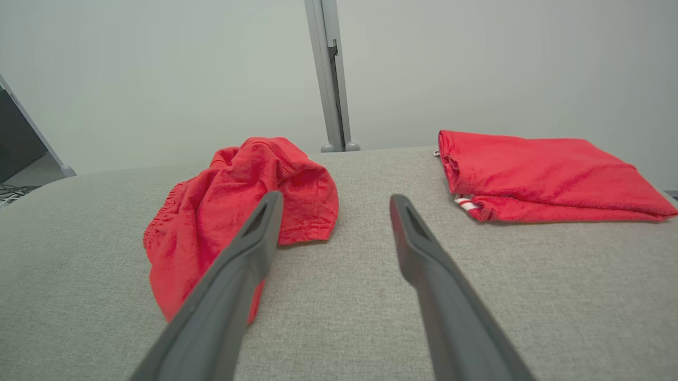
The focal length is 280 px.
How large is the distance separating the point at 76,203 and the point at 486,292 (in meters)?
0.58

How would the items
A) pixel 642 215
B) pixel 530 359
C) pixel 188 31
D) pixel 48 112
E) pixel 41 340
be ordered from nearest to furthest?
pixel 530 359 → pixel 41 340 → pixel 642 215 → pixel 188 31 → pixel 48 112

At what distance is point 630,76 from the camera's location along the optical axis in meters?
0.54

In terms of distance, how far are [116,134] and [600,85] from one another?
4.230ft

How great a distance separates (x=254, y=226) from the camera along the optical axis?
0.292ft

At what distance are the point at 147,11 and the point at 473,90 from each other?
776 millimetres

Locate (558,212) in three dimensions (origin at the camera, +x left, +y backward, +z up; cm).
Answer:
(-21.6, -26.3, -2.2)

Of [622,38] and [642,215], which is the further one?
[622,38]

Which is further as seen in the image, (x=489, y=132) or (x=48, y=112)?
(x=48, y=112)

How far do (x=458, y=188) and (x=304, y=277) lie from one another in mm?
178

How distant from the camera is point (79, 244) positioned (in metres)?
0.33

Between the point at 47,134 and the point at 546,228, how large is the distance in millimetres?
1336

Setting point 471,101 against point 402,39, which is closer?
point 402,39

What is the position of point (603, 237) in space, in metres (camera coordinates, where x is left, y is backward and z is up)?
(-0.244, -0.242, -0.044)

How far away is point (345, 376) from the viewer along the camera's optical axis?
180 millimetres

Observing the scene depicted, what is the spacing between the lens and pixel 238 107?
0.72m

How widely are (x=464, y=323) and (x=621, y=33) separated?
0.77 metres

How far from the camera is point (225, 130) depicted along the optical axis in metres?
0.76

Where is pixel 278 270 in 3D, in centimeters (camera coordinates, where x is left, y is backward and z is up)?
(5.6, -25.3, -7.4)

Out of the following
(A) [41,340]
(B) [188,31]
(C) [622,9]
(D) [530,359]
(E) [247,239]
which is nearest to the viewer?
(E) [247,239]

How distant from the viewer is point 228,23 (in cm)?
60.1

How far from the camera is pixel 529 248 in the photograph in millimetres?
242

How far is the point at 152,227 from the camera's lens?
0.800 feet
